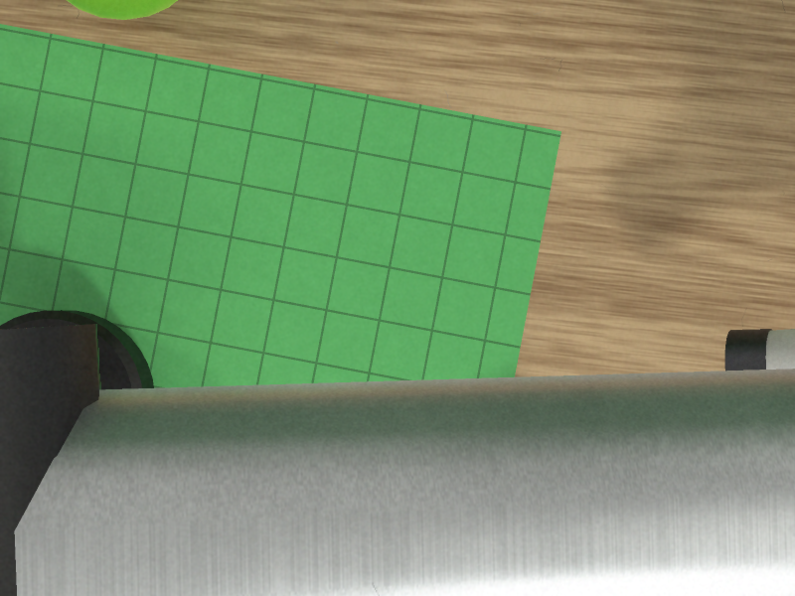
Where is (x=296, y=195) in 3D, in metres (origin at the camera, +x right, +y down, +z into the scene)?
(-0.050, -0.051, 0.599)

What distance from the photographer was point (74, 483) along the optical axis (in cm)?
18.8

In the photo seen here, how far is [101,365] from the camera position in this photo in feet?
1.849

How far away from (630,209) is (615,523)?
417mm

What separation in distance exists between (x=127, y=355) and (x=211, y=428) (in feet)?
1.253

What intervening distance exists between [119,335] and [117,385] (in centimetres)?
2.8

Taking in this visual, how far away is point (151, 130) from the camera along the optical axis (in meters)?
0.599

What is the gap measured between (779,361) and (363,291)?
8.01 inches

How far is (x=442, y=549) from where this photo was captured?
19.4 centimetres

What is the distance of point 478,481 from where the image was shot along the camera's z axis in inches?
7.76

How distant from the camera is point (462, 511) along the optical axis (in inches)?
7.66

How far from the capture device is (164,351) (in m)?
0.599

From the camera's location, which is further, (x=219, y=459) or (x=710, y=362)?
(x=710, y=362)

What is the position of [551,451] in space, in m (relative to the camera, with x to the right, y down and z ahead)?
(0.026, 0.026, 0.201)

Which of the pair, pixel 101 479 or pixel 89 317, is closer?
pixel 101 479

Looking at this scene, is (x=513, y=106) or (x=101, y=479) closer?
(x=101, y=479)

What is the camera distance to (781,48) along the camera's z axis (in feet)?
1.970

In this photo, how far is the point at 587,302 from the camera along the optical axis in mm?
599

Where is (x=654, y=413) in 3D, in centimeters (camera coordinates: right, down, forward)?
(4.5, 2.0, 21.0)

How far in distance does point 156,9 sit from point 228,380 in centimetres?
18.3

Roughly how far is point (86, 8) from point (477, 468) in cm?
42.3
